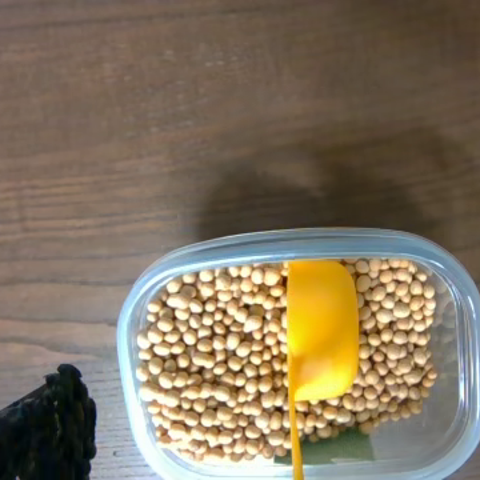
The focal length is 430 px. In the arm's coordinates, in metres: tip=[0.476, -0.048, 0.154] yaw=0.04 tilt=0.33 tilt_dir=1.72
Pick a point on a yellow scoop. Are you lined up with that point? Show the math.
Yellow scoop: at (323, 292)
Spot straight below the gripper: (299, 292)
Offset right in the image ≈ 0.011 m
Offset up in the image ≈ 0.001 m
Image right, in the arm's axes = (cos(yaw), sin(yaw)) = (cos(0.04), sin(0.04)) = (0.999, 0.040)
Image up, in the arm's axes = (-sin(yaw), cos(yaw)) = (-0.040, 0.999)
Move = offset right × image right + offset up × image up = 0.011 × (0.999, 0.040) + 0.001 × (-0.040, 0.999) = (0.011, 0.001) m
Goal = tip + move = (0.476, -0.048) + (0.011, 0.001) = (0.487, -0.047) m
Distance to move = √(0.011² + 0.001²) = 0.011 m
Lined up (within 0.02 m)? 0.011 < 0.02, so yes
